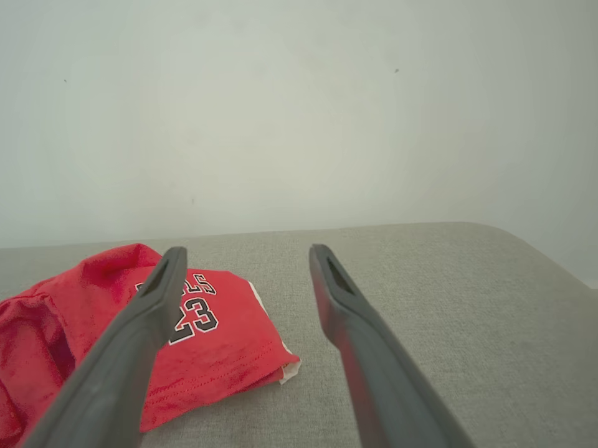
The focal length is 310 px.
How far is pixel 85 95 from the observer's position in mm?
516

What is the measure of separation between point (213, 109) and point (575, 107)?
2.011 feet

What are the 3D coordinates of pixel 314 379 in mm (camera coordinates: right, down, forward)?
(12, 118, 223)

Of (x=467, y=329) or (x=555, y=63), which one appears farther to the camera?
(x=555, y=63)

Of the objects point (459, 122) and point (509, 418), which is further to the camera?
point (459, 122)

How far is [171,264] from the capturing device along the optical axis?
0.095 meters

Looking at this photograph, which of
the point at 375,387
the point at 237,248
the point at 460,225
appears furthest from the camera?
the point at 460,225

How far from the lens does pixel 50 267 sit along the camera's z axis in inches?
14.47

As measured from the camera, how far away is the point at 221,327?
0.674 ft

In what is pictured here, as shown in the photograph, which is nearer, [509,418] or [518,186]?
[509,418]

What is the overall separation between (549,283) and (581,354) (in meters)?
0.106

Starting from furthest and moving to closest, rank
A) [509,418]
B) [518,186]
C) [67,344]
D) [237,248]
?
1. [518,186]
2. [237,248]
3. [509,418]
4. [67,344]

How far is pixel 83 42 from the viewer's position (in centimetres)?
48.6

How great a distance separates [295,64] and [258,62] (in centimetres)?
6.1

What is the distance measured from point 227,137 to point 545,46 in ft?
1.736

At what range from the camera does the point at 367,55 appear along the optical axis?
0.523m

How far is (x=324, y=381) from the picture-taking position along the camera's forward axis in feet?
0.731

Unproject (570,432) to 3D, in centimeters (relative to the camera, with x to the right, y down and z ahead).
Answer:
(17.3, 13.2, 19.4)

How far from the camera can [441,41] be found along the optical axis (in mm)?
519

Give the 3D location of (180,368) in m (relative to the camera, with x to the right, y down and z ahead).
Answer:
(-0.076, 0.093, 0.181)

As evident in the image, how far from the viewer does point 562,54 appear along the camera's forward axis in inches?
20.90

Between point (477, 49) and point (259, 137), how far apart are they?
37.2 cm

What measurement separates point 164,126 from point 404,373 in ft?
1.932
